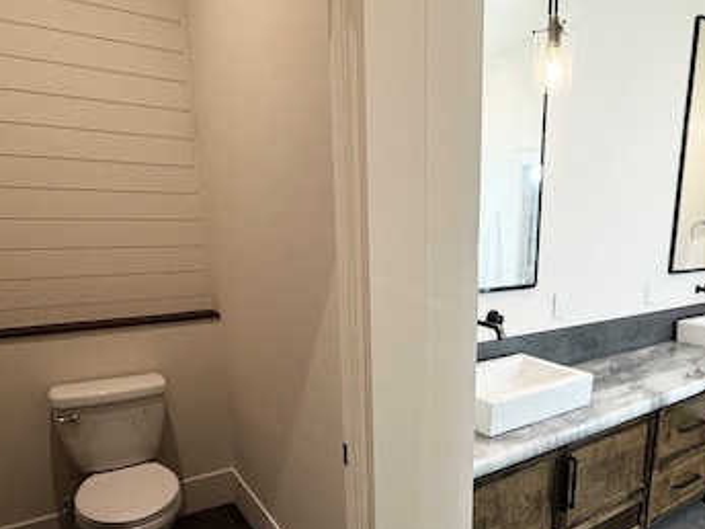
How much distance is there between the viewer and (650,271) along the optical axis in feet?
8.36

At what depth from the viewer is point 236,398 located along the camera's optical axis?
8.26 feet

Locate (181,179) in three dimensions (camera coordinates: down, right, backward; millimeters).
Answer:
(-345, -725, -2553)

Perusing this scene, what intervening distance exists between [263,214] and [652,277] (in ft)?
6.69

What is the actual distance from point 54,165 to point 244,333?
0.96 meters

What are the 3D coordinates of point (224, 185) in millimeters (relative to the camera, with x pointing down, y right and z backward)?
(-293, -489, -2296)

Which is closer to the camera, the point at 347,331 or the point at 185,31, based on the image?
the point at 347,331

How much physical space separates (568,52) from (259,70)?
1.04 metres

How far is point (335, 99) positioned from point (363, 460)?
0.75 metres

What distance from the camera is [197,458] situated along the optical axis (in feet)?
8.46

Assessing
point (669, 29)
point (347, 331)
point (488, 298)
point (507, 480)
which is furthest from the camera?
point (669, 29)

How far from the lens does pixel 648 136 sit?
2.44 metres

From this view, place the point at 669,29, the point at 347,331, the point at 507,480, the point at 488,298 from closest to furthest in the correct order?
the point at 347,331, the point at 507,480, the point at 488,298, the point at 669,29

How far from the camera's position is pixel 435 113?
1.10m

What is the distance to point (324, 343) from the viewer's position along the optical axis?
154 centimetres

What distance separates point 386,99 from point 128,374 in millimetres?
1888

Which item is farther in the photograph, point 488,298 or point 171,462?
point 171,462

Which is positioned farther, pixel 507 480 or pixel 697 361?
pixel 697 361

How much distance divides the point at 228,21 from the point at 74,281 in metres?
1.22

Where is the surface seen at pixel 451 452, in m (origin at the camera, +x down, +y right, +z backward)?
(0.46, 0.25, -1.18)

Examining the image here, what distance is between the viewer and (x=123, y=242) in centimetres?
245

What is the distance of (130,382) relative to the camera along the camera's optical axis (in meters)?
2.27

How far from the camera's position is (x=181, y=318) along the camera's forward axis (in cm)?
253
